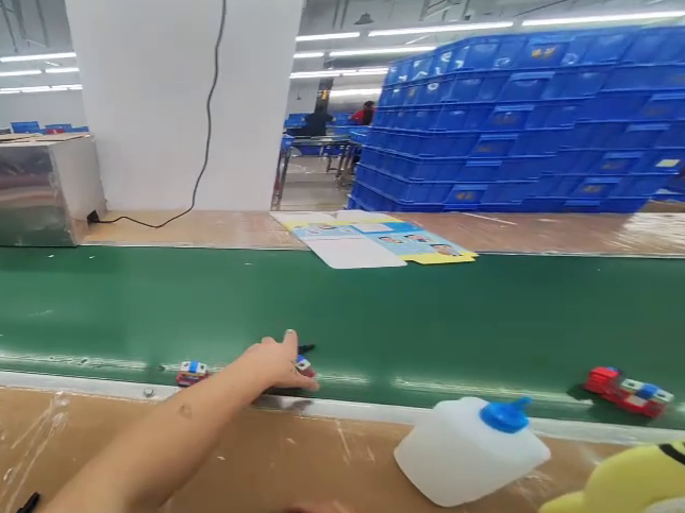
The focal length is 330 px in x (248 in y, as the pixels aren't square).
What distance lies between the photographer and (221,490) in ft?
1.188

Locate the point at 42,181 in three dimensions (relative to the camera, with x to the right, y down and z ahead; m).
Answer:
(-0.758, -0.287, 0.679)

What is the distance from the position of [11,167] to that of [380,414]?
1067 millimetres

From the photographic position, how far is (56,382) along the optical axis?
0.390 meters

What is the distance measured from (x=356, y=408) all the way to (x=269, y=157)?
3.290 ft

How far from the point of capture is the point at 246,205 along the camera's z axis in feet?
4.168

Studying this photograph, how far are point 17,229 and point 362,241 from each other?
1.074m

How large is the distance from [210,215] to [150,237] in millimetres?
303

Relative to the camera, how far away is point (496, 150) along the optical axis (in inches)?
62.38

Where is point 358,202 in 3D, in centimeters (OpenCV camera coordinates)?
(7.1, -37.2, 200.1)

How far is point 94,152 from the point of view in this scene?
939 mm

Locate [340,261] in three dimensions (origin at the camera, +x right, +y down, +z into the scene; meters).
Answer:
(-0.007, 0.016, 1.042)

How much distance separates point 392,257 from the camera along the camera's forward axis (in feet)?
3.688

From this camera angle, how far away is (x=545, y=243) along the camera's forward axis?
4.798ft

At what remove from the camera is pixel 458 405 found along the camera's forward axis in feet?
1.382

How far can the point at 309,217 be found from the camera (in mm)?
1311

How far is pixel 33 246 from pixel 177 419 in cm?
95.0

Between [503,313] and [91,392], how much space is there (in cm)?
161.8
